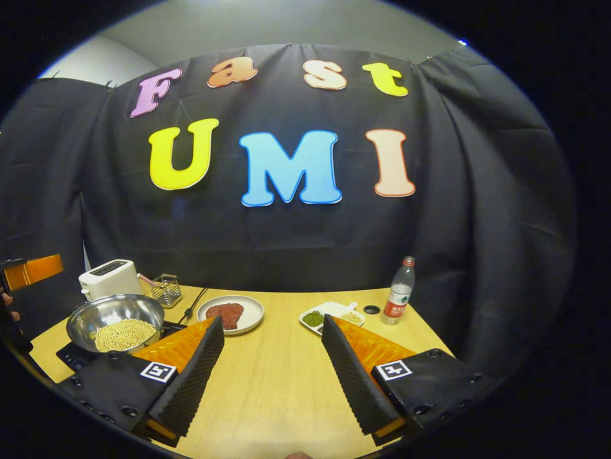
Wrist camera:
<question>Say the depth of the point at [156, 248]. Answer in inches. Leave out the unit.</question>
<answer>28.3</answer>
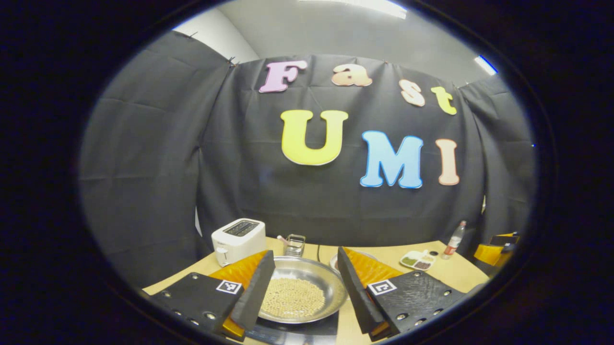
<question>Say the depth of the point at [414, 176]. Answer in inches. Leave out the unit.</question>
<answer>28.8</answer>
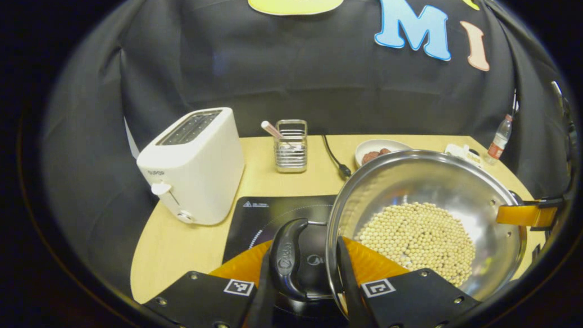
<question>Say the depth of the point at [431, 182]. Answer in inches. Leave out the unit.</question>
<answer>8.3</answer>
